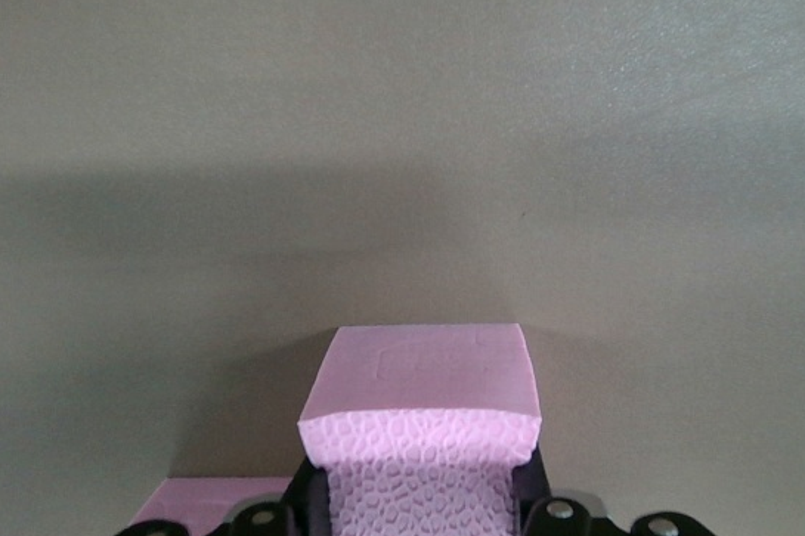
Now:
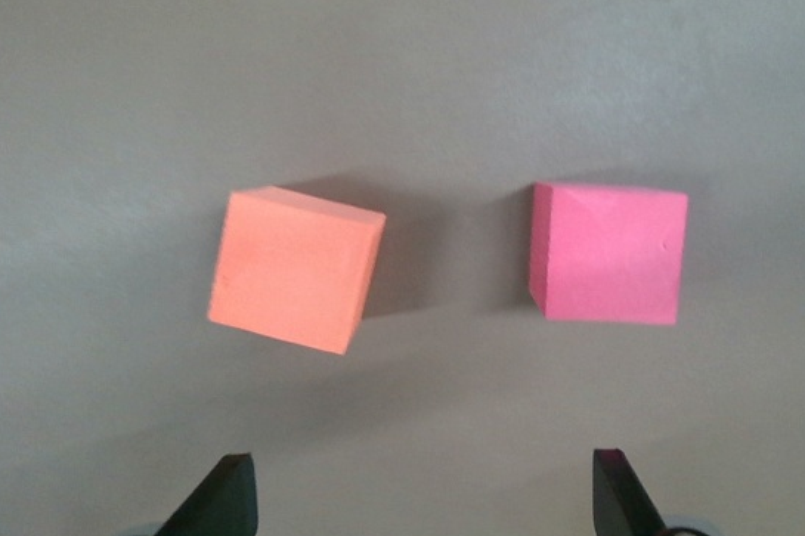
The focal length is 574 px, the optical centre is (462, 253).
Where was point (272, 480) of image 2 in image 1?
[767, 224]
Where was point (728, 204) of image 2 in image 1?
out of view
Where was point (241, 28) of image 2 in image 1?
out of view
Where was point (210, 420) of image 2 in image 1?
[705, 87]
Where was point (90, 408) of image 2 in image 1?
[502, 15]
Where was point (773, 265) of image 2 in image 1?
out of view
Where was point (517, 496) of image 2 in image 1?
out of view
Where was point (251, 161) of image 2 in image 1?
out of view
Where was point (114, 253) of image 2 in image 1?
out of view
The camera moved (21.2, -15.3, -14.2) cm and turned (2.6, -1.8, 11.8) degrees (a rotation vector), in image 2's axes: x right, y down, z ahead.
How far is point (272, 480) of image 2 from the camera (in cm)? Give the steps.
Same point in image 1: (767, 224)
Lens distortion: small
Corrected for the turn = (767, 224) rotated by (-2.6, 1.8, -11.8) degrees = (779, 185)
Disparity in x = 779 − 272 = 507 px
Pixels from centre = 779 − 462 = 317 px
Depth = (focal length × move right − pixels from centre × move ahead) ÷ disparity = (574 × 21.2 − 317 × (-14.2)) ÷ 507 = (12168.8 − (-4501.4)) ÷ 507 = 16670.2 ÷ 507 = 32.9 cm
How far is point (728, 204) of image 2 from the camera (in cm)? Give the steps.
Same point in image 1: out of view, so can't triangulate
Estimated depth ≈ 30.6 cm
